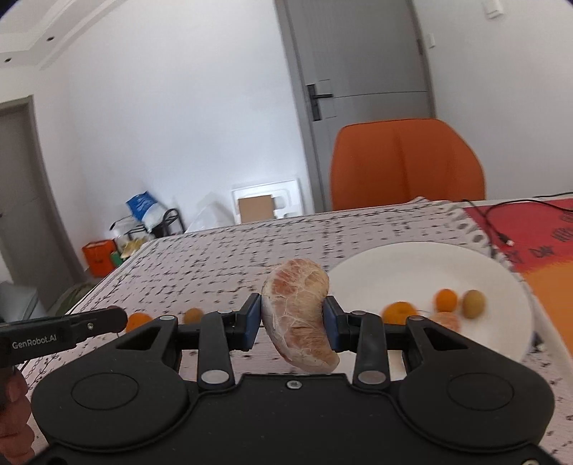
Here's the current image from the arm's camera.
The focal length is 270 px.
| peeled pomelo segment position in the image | (299, 313) |
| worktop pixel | (222, 258) |
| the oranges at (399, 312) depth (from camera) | 0.7 feet |
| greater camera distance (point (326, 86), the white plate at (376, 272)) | point (326, 86) |
